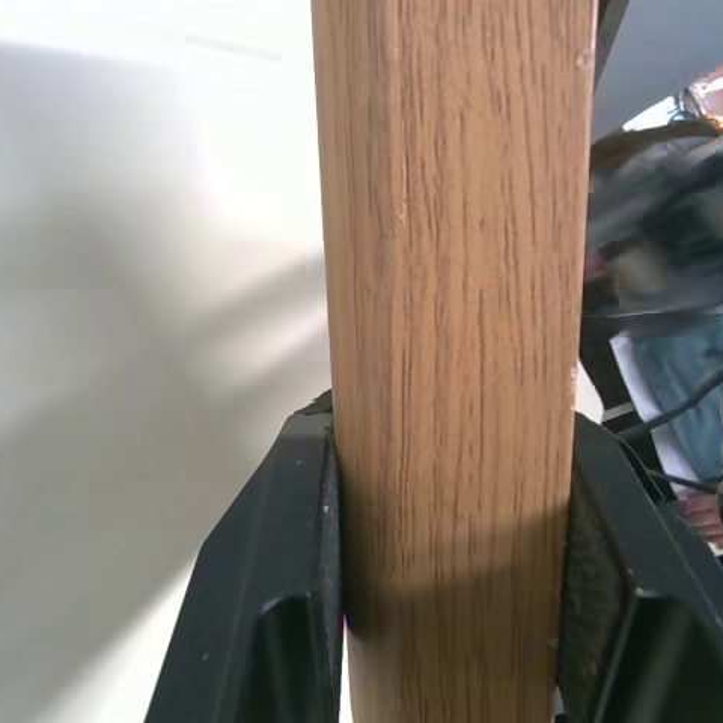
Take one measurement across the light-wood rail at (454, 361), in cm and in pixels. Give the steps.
Actual span ~ 2.9 cm
Endpoints: (332, 361), (574, 361)
Span in pixels = 574 - 332 = 242 px
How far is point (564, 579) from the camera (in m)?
0.070
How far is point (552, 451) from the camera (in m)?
0.067
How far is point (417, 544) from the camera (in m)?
0.068
